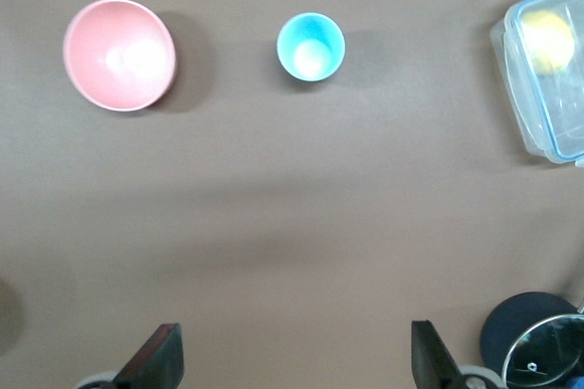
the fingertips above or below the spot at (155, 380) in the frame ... above
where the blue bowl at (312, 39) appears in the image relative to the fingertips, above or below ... above
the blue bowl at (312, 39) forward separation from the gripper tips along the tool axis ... 0.380 meters
